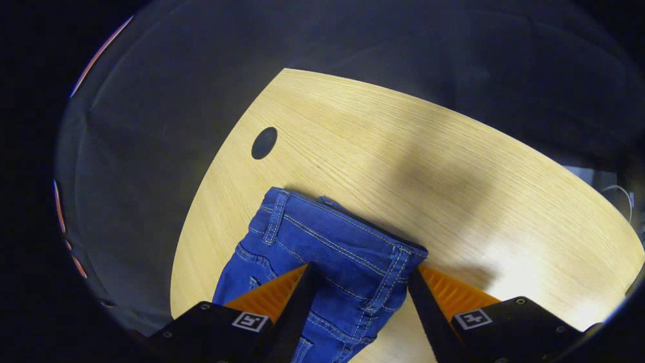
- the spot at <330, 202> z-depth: 18.5cm
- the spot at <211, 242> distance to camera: 31.7cm
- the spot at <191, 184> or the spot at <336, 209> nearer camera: the spot at <336, 209>
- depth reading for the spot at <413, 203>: 14.4cm
